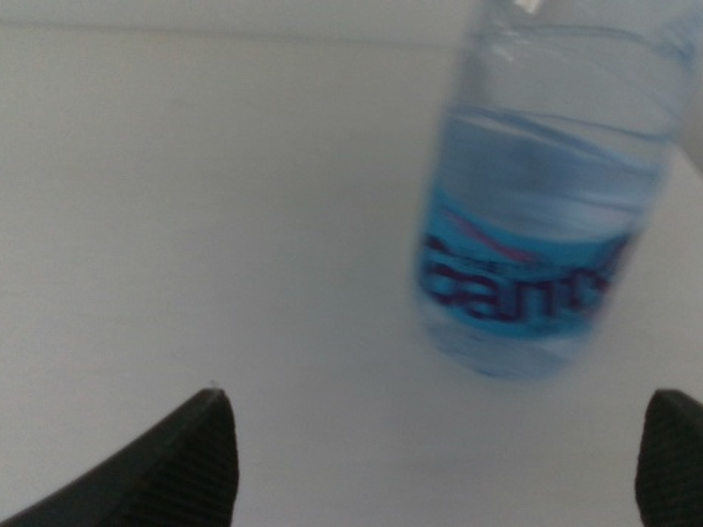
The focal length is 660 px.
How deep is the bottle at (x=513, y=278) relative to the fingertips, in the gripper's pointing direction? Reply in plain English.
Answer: The approach depth from the fingertips to the bottle at (x=513, y=278) is about 7.5 cm.
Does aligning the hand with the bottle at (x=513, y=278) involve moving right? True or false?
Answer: true
